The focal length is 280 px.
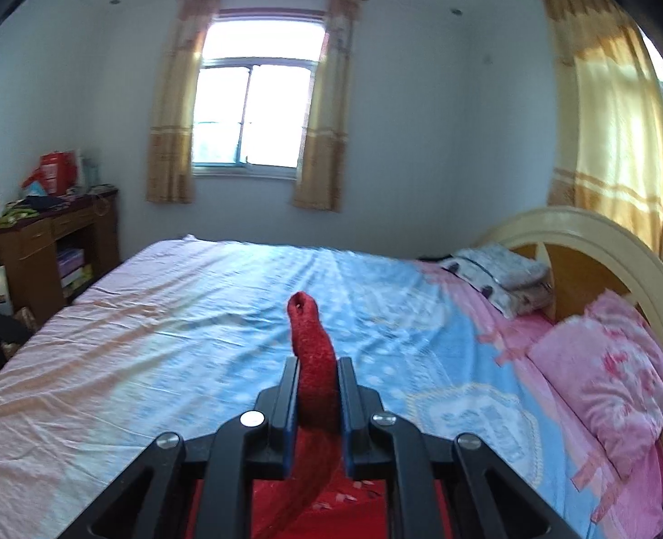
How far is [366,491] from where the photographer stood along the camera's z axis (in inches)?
11.40

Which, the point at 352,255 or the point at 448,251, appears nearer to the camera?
the point at 352,255

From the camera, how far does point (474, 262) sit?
126.5 cm

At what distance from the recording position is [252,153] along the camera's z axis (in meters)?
1.90

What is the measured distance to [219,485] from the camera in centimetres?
4.3

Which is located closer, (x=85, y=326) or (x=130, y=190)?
(x=85, y=326)

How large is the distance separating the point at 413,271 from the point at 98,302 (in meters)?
1.24

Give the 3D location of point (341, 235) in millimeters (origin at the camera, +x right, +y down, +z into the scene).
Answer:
(74, -261, 2093)

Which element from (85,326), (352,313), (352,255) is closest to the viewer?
(85,326)

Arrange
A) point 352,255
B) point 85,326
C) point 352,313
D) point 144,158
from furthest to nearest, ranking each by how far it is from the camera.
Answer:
1. point 144,158
2. point 352,255
3. point 352,313
4. point 85,326

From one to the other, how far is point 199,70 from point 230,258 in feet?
5.34

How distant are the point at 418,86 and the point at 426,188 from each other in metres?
0.86

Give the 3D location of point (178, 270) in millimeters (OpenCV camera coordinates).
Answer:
(-542, -6, 882)

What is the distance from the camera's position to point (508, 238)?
1.35 meters

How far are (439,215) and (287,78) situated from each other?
5.313ft

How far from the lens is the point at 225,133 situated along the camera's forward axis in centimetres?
181.8

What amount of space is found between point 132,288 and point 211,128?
1.60 meters

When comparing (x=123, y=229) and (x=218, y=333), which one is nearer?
(x=218, y=333)

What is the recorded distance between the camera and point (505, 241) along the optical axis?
137.7 cm

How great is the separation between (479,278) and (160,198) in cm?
211.4

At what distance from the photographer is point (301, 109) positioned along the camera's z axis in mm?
1841

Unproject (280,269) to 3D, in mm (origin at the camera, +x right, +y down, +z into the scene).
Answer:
(-192, 0, 1032)

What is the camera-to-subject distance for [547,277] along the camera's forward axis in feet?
3.34
